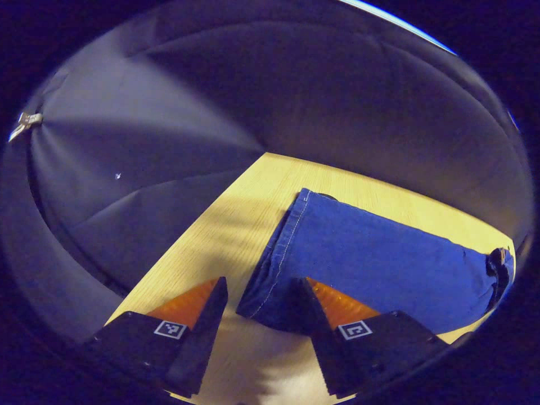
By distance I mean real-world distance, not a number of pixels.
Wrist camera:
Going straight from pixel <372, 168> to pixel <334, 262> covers 23.1cm.
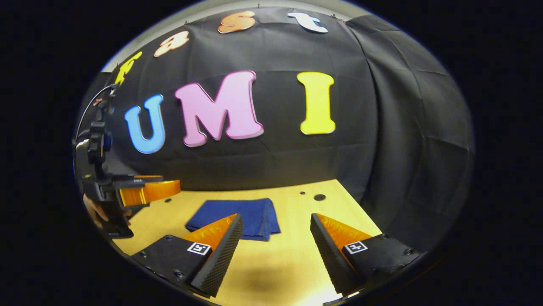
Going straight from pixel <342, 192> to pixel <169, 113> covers 89.3cm.
